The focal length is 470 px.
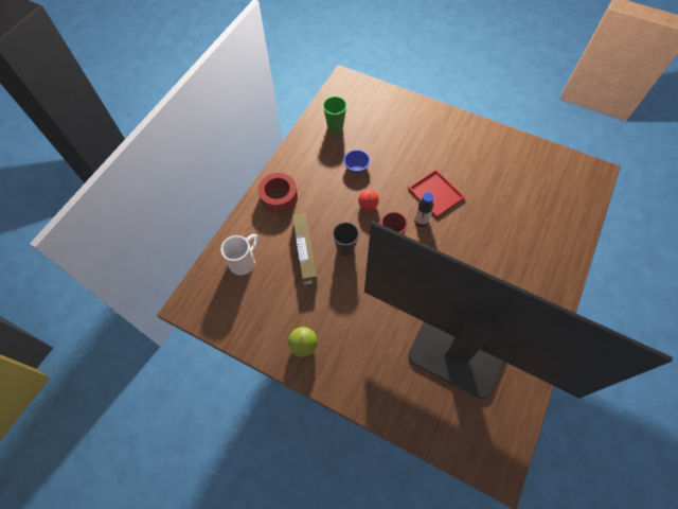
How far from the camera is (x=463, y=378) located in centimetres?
116.0

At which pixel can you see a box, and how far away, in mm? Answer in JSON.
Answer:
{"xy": [304, 249], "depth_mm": 1289}

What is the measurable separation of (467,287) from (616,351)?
27.1 centimetres

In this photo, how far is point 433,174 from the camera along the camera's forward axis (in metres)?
1.449

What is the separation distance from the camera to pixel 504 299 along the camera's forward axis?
86.0 cm

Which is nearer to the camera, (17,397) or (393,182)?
(393,182)

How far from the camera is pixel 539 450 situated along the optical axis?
180.8cm

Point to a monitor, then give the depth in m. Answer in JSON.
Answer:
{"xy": [491, 308], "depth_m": 0.913}

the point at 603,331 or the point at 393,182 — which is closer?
the point at 603,331

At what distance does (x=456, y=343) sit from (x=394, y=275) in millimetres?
229

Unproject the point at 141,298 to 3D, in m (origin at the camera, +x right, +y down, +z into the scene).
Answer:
(-0.728, 0.162, 1.724)

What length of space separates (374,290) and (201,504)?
1.194m

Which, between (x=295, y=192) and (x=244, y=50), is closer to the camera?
(x=295, y=192)

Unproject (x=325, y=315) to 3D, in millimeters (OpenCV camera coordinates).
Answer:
(-35, 162, 1247)

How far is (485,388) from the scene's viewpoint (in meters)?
1.147

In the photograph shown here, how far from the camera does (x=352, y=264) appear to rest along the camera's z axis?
1.315m

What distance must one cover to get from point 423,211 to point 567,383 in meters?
0.552

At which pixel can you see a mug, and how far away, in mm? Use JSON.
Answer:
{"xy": [237, 250], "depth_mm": 1322}

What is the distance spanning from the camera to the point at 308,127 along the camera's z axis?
5.061 feet

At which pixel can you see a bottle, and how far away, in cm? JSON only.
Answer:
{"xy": [424, 210], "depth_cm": 128.9}

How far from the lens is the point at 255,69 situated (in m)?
1.787
